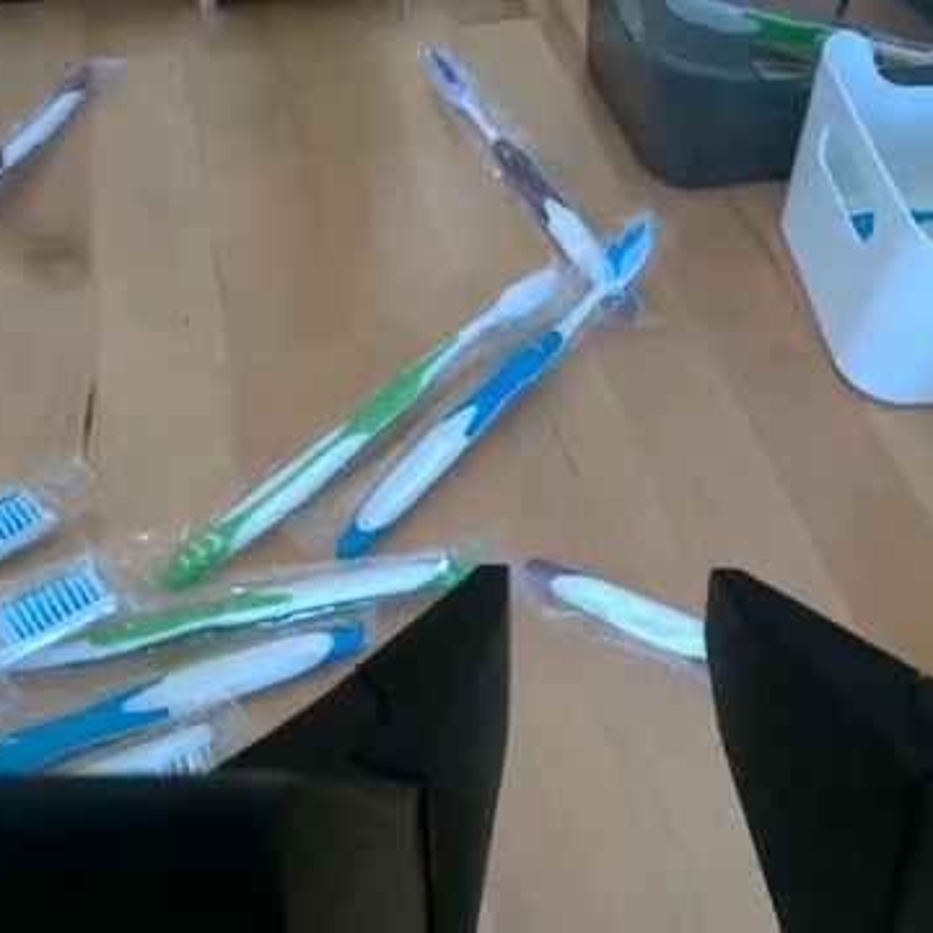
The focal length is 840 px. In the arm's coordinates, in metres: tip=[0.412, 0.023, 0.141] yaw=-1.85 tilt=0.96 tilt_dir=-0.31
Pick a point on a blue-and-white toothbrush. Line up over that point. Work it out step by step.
Blue-and-white toothbrush: pixel (206, 685)
Going straight down, the gripper lands at: (547, 839)
Gap right in the image ≈ -0.102 m
Gap up in the image ≈ 0.039 m
Image right, in the arm's axes = (cos(yaw), sin(yaw)) = (cos(-1.85), sin(-1.85)) = (-0.276, -0.961)
Image up, in the arm's axes = (-sin(yaw), cos(yaw)) = (0.961, -0.276)
Move = gap right × image right + gap up × image up = -0.102 × (-0.276, -0.961) + 0.039 × (0.961, -0.276) = (0.066, 0.087) m
Target = tip + move = (0.412, 0.023) + (0.066, 0.087) = (0.478, 0.110) m
Length of the move = √(0.066² + 0.087²) = 0.109 m
Lined up already (within 0.02 m)? 0.109 ≥ 0.02, so no
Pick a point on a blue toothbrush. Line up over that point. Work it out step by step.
Blue toothbrush: pixel (55, 607)
Going straight down, the gripper lands at: (547, 839)
Gap right in the image ≈ -0.145 m
Gap up in the image ≈ 0.056 m
Image right, in the arm's axes = (cos(yaw), sin(yaw)) = (cos(-1.85), sin(-1.85)) = (-0.276, -0.961)
Image up, in the arm's axes = (-sin(yaw), cos(yaw)) = (0.961, -0.276)
Move = gap right × image right + gap up × image up = -0.145 × (-0.276, -0.961) + 0.056 × (0.961, -0.276) = (0.094, 0.124) m
Target = tip + move = (0.412, 0.023) + (0.094, 0.124) = (0.506, 0.147) m
Length of the move = √(0.094² + 0.124²) = 0.156 m
Lined up already (within 0.02 m)? 0.156 ≥ 0.02, so no
